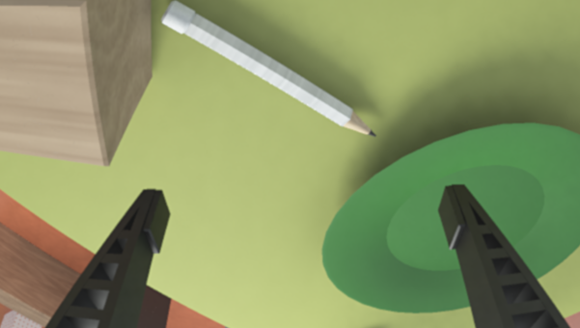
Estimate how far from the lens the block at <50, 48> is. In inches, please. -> I'd say 3.8in.
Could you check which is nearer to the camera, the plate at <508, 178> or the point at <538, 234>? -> the plate at <508, 178>
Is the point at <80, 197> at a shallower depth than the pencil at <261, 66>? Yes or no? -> no
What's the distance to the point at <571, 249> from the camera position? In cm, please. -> It's about 23.4cm away.
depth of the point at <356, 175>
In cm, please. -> Roughly 21.0cm from the viewpoint.
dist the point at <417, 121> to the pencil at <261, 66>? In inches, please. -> I get 3.1in.
